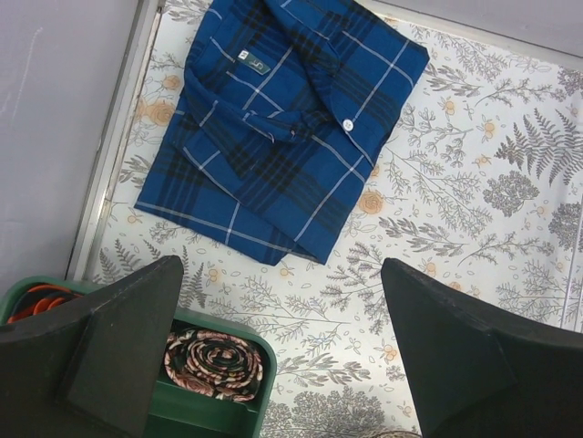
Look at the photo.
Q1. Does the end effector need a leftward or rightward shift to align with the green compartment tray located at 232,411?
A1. left

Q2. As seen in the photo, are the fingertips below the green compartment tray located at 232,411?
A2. no

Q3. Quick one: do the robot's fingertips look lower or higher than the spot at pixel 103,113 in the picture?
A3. lower

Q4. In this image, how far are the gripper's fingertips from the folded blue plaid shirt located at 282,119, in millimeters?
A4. 261 millimeters

